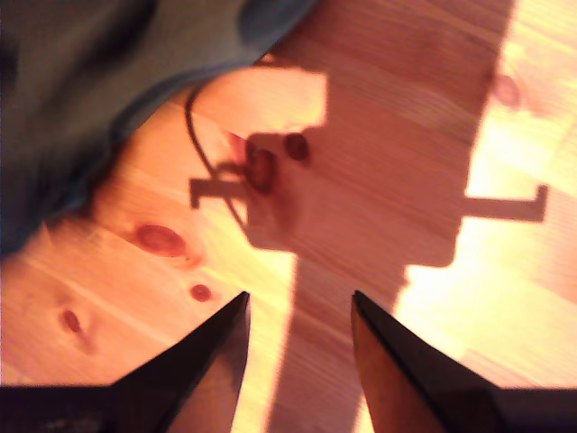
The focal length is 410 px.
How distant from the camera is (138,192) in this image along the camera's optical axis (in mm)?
255

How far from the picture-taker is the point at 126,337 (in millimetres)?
278

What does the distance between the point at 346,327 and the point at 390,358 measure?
0.152 meters

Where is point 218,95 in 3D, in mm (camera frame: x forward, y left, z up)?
(231, 42, 68)

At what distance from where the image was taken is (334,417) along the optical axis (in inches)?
9.89

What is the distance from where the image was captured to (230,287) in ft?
0.829

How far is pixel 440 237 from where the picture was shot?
0.713 feet

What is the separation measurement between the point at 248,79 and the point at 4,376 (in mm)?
292

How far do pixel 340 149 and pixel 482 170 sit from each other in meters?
0.072

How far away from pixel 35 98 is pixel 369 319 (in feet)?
0.817

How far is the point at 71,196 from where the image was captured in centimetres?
26.7

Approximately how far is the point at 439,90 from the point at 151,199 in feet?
0.575

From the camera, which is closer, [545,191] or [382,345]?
[382,345]

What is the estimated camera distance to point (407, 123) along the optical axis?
211mm

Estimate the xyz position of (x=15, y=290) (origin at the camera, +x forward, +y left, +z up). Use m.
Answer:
(0.293, 0.197, -0.052)

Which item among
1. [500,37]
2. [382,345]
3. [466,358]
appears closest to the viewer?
[382,345]

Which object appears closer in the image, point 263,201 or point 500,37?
point 500,37

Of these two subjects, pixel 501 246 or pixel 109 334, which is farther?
pixel 109 334

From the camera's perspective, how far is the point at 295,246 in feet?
0.779

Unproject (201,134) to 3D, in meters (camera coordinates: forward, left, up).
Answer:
(0.238, 0.054, 0.047)

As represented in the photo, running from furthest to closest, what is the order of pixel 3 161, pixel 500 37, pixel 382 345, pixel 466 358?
pixel 3 161 > pixel 466 358 > pixel 500 37 > pixel 382 345

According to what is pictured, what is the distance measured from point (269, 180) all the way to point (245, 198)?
18 millimetres

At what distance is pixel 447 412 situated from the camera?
6.7 centimetres
